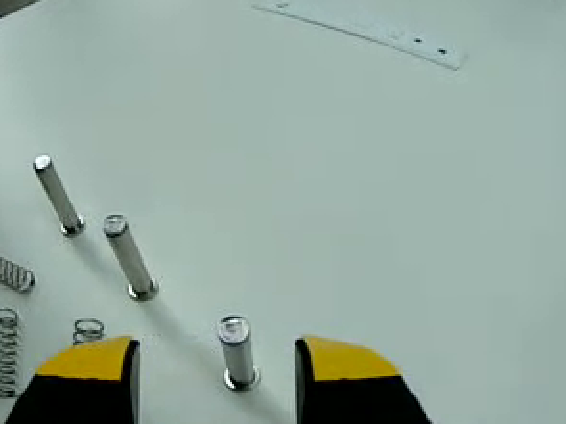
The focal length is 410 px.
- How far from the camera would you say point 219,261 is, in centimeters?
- 23.6 centimetres
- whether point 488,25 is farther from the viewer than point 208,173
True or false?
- true
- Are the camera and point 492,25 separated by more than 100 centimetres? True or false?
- false
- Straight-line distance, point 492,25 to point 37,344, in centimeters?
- 63.9 centimetres
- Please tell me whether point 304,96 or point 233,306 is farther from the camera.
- point 304,96
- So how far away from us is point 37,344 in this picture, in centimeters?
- 19.0 centimetres
